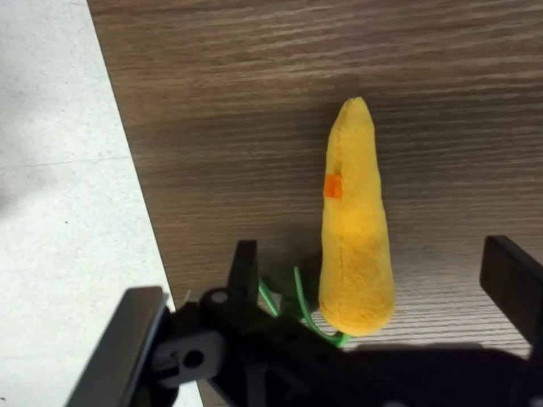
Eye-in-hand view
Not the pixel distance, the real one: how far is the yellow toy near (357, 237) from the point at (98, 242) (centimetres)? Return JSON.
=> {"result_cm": 109.3}
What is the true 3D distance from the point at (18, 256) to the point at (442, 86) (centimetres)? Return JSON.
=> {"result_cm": 129.6}
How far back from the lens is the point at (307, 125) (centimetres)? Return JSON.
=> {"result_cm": 20.1}
